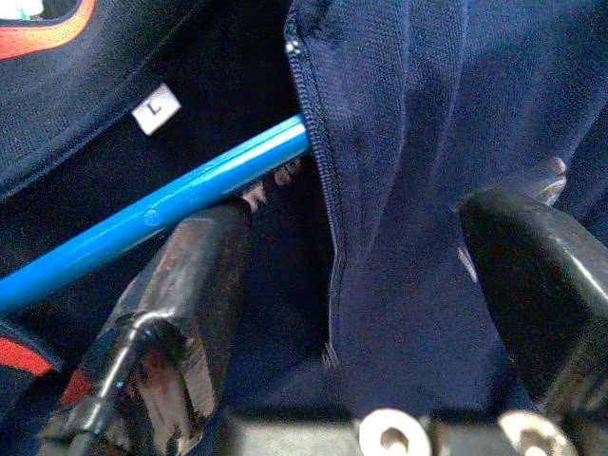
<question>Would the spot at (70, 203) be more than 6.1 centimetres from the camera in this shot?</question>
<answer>Yes.</answer>
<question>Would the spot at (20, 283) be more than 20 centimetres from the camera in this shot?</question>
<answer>No.</answer>
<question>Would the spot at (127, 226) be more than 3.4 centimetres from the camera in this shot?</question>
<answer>Yes.</answer>
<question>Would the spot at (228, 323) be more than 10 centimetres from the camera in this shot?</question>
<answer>No.</answer>
